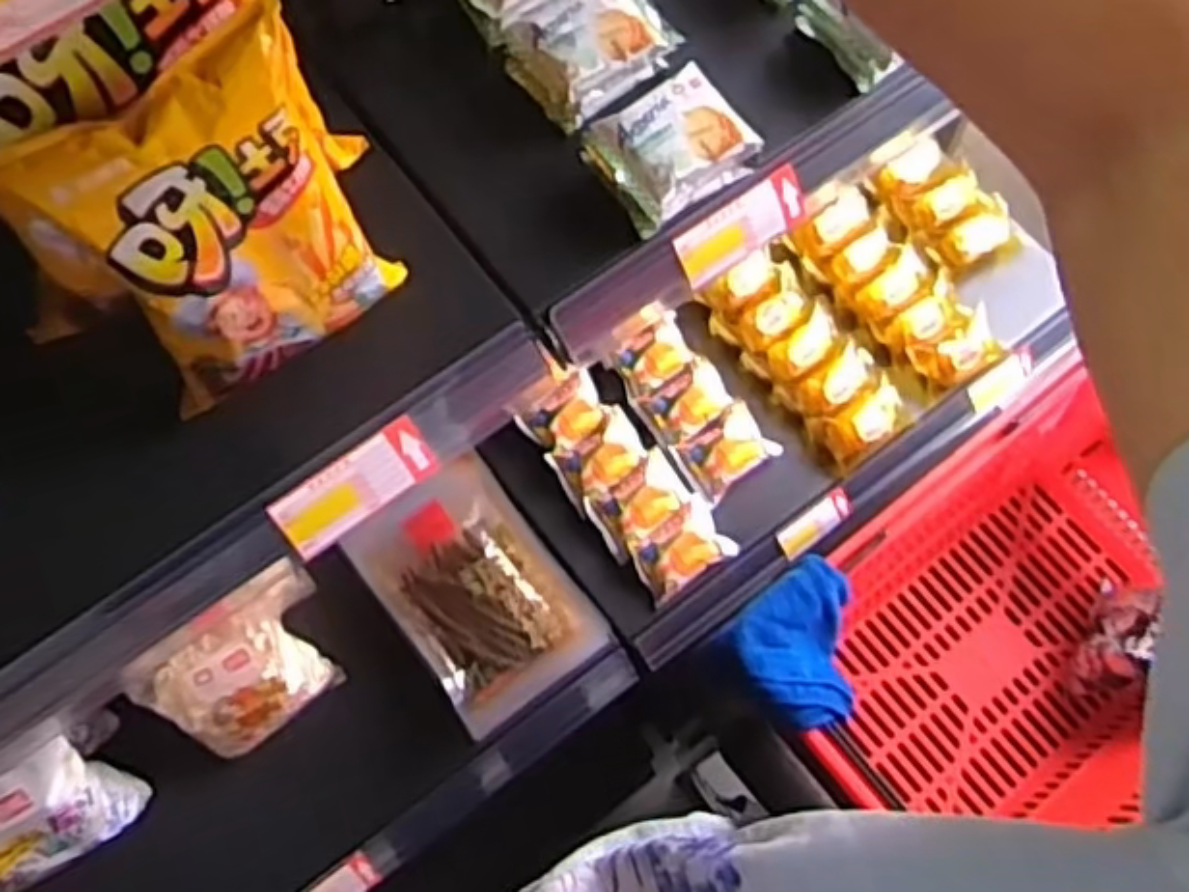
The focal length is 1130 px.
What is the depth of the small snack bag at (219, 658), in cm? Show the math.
Endpoints: (131, 702), (310, 578)
Physical size: about 21.4 cm
Size in the image = sqrt((310 - 131)^2 + (702 - 578)^2) = 218 px
Depth = focal length * physical size / size in the image = 1130 * 21.4 / 218 = 110.9 cm
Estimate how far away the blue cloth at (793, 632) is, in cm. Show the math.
Endpoints: (806, 556), (806, 731)
Physical size: about 14.1 cm
Size in the image = 731 - 556 = 175 px
Depth = focal length * physical size / size in the image = 1130 * 14.1 / 175 = 91.0 cm
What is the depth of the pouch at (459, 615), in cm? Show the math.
Endpoints: (404, 493), (546, 692)
Physical size: about 25.1 cm
Size in the image = sqrt((546 - 404)^2 + (692 - 493)^2) = 244 px
Depth = focal length * physical size / size in the image = 1130 * 25.1 / 244 = 116.2 cm
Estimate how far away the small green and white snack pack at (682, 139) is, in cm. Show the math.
Endpoints: (611, 186), (733, 108)
Physical size: about 8.9 cm
Size in the image = sqrt((733 - 611)^2 + (186 - 108)^2) = 145 px
Depth = focal length * physical size / size in the image = 1130 * 8.9 / 145 = 69.4 cm
